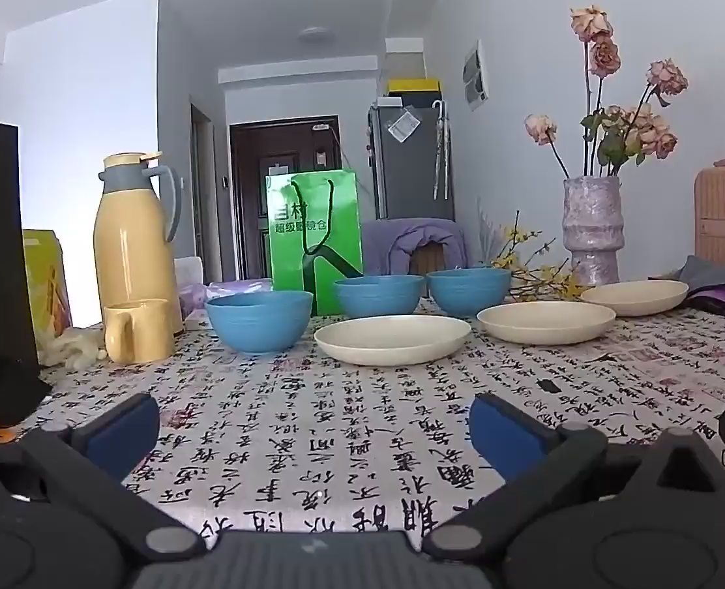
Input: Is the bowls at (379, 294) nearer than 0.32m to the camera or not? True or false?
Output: false
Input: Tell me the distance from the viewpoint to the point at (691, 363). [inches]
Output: roughly 17.3in
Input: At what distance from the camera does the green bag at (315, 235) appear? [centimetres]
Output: roughly 90.6cm
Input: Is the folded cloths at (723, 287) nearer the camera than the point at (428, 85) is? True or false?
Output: true
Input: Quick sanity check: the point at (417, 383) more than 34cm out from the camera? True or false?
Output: true
